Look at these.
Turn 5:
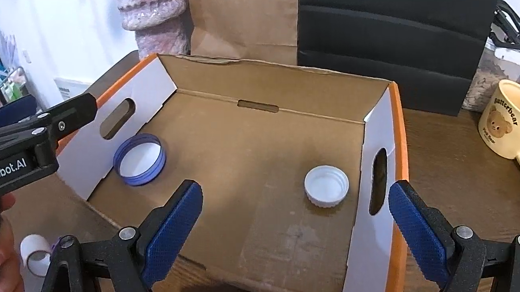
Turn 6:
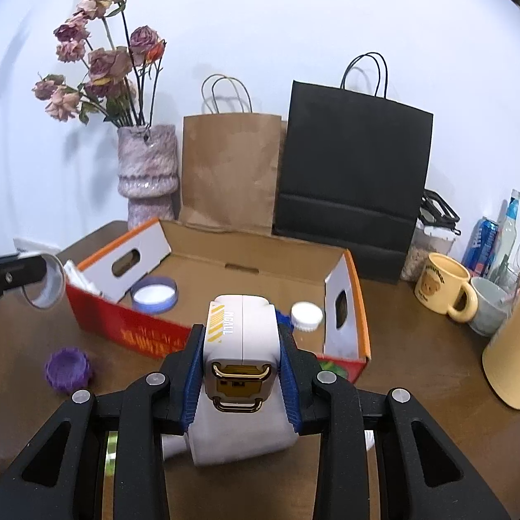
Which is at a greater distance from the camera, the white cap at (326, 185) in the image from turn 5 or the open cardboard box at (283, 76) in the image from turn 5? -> the open cardboard box
